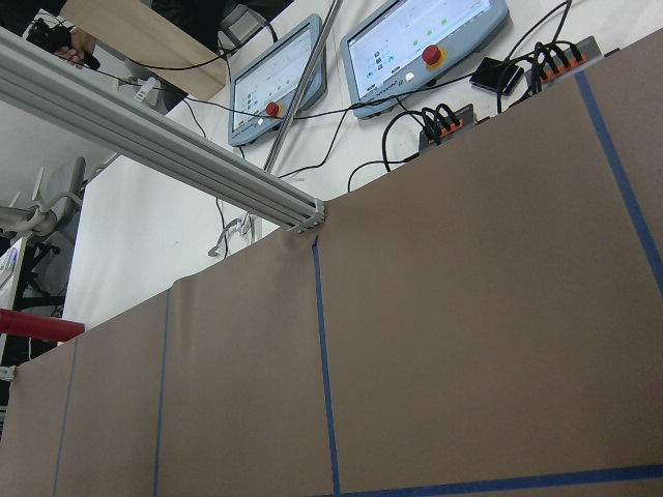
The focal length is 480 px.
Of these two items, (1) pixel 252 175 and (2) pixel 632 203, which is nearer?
(2) pixel 632 203

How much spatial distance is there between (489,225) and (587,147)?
127 mm

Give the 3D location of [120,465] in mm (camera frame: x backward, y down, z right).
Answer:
(-896, 410, -397)

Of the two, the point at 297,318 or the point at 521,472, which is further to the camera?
the point at 297,318

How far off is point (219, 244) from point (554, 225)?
2.471 ft

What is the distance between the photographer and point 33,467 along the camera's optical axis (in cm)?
113.7

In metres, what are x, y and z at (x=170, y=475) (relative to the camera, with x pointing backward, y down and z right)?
(-0.791, 0.379, -0.268)

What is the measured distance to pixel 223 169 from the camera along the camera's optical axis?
1.924 ft

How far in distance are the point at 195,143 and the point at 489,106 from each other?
1.421 feet

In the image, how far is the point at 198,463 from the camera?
2.471ft

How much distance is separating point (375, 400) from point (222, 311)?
1.168ft

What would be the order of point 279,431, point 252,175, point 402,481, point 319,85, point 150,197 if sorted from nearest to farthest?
point 402,481 → point 252,175 → point 279,431 → point 319,85 → point 150,197

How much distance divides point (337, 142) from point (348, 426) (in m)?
0.535

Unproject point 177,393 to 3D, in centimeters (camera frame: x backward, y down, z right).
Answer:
(-84.4, 25.9, -27.3)

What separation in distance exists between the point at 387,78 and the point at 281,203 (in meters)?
0.335

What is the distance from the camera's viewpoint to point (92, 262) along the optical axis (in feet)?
4.993

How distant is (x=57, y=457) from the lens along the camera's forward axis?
1074mm

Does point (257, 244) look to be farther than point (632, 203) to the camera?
Yes

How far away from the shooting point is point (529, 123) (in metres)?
0.549

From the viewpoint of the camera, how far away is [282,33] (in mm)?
1146

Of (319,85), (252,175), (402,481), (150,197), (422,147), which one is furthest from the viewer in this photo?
(150,197)

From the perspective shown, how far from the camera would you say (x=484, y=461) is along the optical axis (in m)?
0.474

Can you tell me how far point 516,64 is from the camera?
0.693 metres
